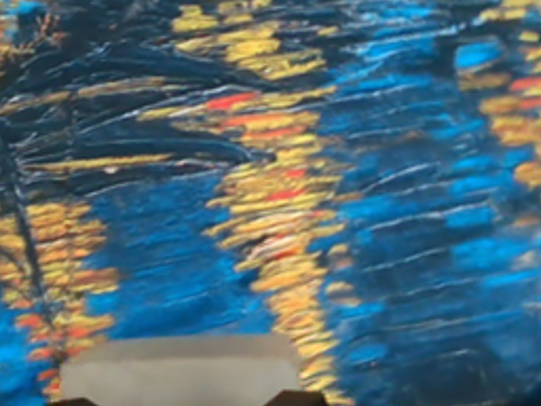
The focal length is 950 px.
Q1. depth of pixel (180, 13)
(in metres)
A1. It's about 0.425 m away.

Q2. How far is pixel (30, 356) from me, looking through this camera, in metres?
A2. The camera is 0.440 m from pixel (30, 356).

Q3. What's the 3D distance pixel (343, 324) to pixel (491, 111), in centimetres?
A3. 12.4 cm or so.

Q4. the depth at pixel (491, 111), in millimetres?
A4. Looks like 462 mm.

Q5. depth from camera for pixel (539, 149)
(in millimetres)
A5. The camera is 470 mm from pixel (539, 149).

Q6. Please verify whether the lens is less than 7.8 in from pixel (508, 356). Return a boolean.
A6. false

